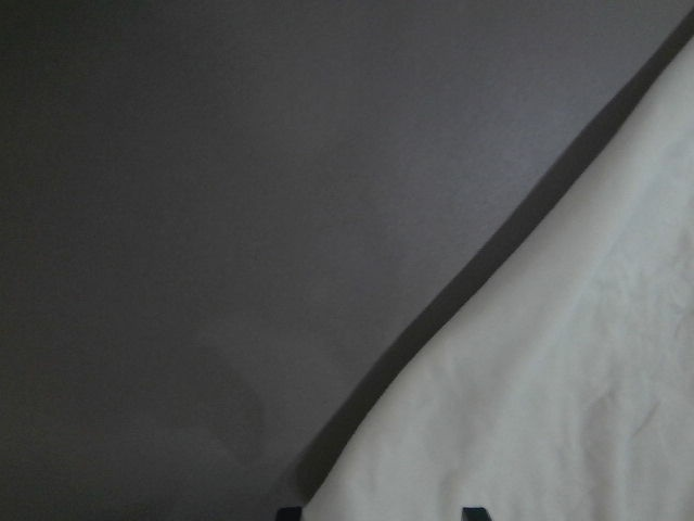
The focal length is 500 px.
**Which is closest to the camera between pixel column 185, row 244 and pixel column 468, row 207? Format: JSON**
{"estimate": "pixel column 185, row 244"}

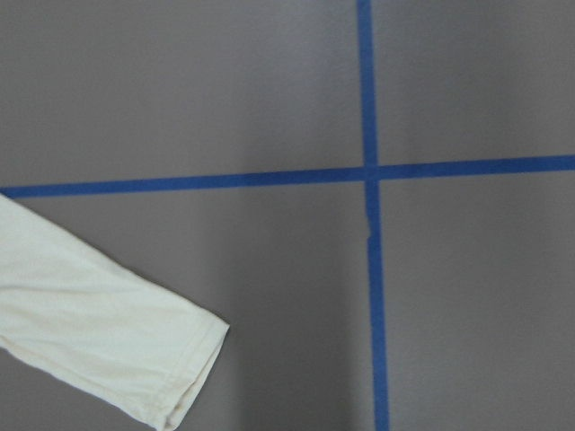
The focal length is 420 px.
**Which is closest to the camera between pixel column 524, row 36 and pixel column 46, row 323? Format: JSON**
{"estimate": "pixel column 524, row 36"}

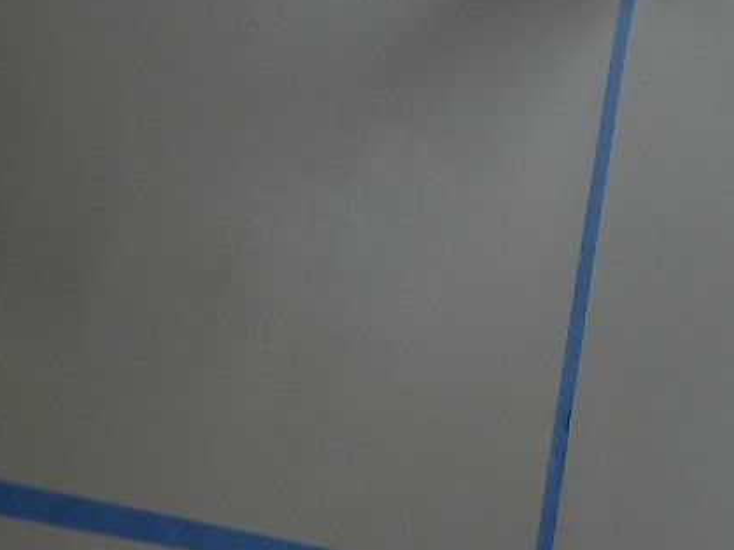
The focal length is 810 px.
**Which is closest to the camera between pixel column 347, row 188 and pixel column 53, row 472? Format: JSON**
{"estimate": "pixel column 53, row 472"}

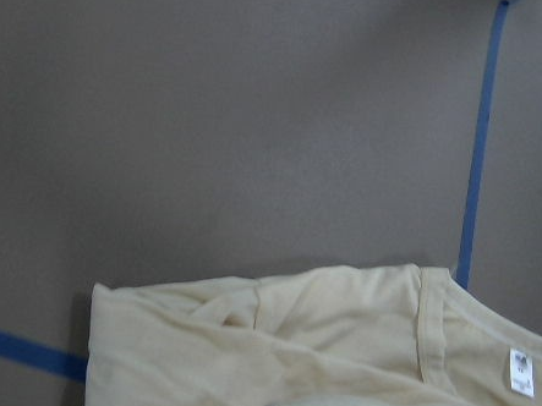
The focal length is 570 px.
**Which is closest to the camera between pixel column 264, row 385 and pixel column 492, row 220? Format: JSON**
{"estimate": "pixel column 264, row 385"}

